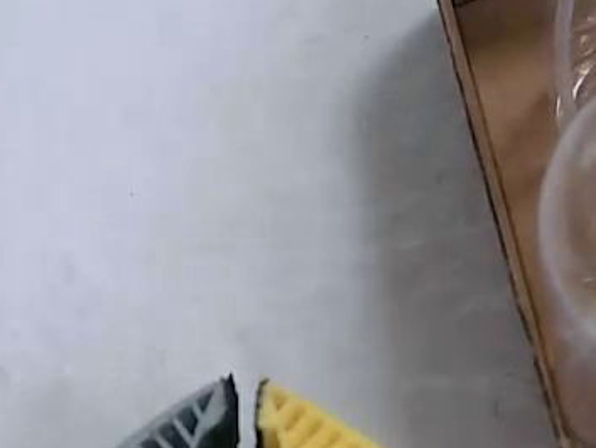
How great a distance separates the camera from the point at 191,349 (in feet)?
0.650

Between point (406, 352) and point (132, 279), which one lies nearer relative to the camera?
point (406, 352)

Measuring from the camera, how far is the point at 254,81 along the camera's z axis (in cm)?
23.4

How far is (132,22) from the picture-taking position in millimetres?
262

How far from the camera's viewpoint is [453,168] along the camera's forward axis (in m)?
0.199

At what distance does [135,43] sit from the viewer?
10.10 inches

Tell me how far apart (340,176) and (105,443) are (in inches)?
3.69

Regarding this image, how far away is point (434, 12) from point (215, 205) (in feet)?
0.276

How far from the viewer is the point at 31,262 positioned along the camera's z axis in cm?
22.8

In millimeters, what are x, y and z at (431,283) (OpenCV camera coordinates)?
(33, 15, 186)

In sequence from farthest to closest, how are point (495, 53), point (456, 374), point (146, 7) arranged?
1. point (146, 7)
2. point (495, 53)
3. point (456, 374)

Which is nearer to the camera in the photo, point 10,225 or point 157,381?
point 157,381

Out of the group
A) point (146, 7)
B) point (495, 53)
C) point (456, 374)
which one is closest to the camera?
point (456, 374)

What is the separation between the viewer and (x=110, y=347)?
206 millimetres

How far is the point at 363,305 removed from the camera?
189 millimetres

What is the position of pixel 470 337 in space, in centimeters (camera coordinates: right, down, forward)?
(4.0, 2.6, 17.7)

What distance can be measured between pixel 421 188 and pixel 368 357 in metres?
0.047

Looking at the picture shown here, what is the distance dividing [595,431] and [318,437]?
72 mm

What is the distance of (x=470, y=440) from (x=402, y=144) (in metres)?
0.081

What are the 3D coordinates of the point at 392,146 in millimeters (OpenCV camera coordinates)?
(26, -21, 208)

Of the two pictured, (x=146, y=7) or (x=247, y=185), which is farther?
(x=146, y=7)

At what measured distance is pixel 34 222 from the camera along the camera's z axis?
0.771 feet

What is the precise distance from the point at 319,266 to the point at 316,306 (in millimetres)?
11
